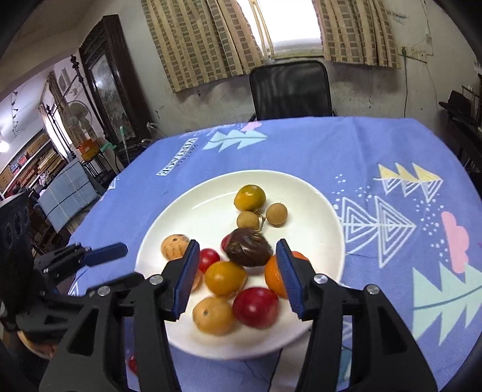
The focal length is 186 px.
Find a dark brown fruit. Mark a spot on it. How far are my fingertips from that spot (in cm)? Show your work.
Where the fingertips would meet: pixel (240, 248), depth ≈ 12.9 cm
Dark brown fruit: pixel (249, 247), depth ≈ 16.9 cm
Ahead = object depth - fingertip depth = 16.9 - 12.9 = 4.0 cm
Right of the fingertips ≈ 0.8 cm
Down from the fingertips ≈ 1.1 cm
Total distance = √(ahead² + right² + down²) = √(4.0² + 0.8² + 1.1²) = 4.2 cm
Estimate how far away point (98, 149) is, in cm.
179.4
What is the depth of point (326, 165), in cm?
29.1
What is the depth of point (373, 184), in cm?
22.5
